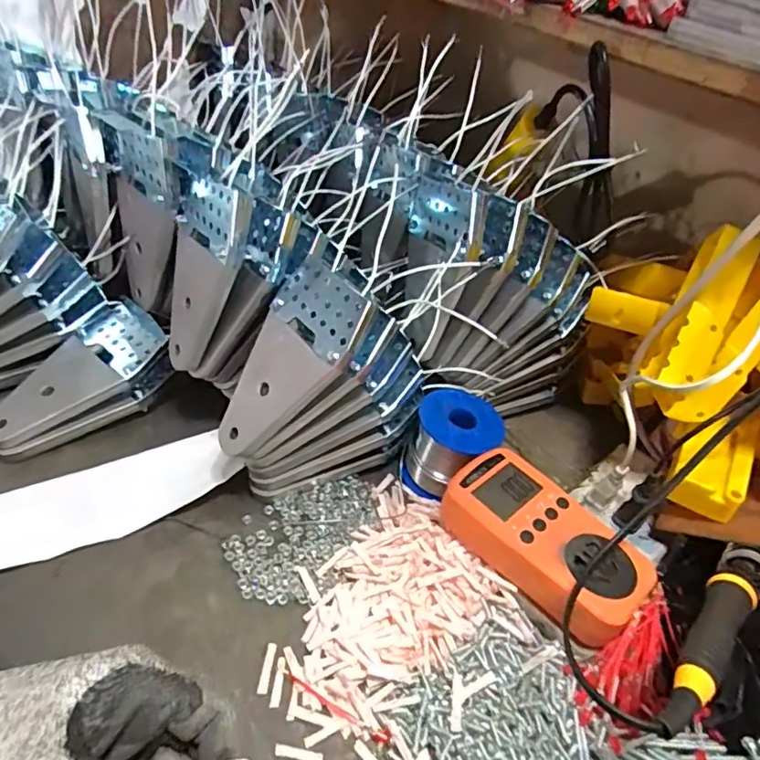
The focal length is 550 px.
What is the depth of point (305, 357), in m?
0.342
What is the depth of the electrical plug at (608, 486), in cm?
40.1
